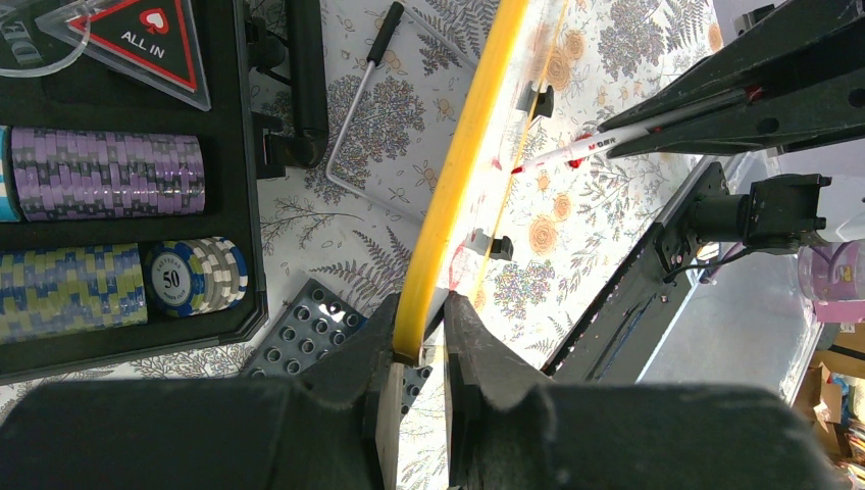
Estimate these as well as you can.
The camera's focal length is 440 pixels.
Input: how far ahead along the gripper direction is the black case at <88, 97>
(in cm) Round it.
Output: around 10 cm
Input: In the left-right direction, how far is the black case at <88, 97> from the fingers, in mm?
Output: 158 mm to the left
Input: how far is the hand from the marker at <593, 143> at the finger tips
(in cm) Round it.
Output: around 15 cm
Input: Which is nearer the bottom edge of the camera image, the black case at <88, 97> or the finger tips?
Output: the finger tips
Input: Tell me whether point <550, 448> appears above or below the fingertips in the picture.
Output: below
